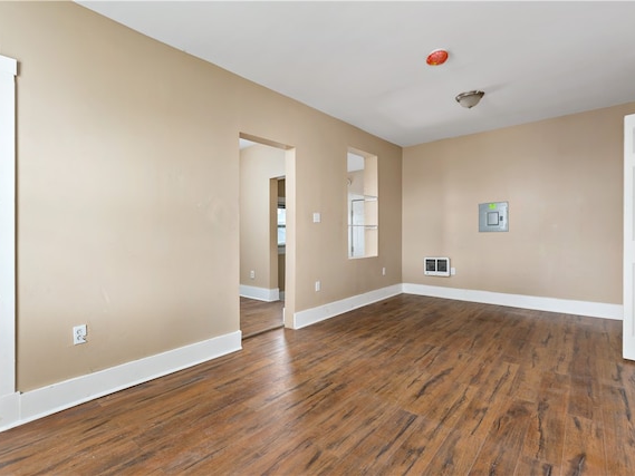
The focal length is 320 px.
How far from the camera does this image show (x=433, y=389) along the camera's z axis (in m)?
2.28

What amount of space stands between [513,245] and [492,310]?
1.02 metres

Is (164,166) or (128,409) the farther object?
(164,166)

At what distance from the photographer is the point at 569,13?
7.52 ft

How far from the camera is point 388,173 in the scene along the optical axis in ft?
17.9

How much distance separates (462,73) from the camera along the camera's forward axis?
310cm

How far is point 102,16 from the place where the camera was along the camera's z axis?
2151 millimetres

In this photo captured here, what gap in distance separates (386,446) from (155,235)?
6.86ft

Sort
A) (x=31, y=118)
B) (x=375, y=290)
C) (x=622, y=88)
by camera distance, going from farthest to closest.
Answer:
(x=375, y=290)
(x=622, y=88)
(x=31, y=118)

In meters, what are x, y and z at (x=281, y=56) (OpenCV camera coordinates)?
(-0.31, -1.57, 2.75)

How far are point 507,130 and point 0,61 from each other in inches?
218

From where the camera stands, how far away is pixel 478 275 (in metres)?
5.11

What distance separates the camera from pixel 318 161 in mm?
4002

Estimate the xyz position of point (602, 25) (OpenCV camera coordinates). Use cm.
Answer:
(208, -157, 243)

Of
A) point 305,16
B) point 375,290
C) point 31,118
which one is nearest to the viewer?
point 31,118

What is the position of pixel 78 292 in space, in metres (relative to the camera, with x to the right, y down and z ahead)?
(-1.56, 0.36, 2.05)

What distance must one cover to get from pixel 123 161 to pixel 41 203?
0.57 m

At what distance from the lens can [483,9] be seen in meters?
2.21

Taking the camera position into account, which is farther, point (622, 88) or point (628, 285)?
point (622, 88)

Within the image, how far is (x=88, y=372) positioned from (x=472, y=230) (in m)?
5.13

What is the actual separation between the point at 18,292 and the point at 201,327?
1.26 metres

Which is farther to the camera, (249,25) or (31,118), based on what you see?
(249,25)

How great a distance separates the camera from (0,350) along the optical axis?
176 centimetres
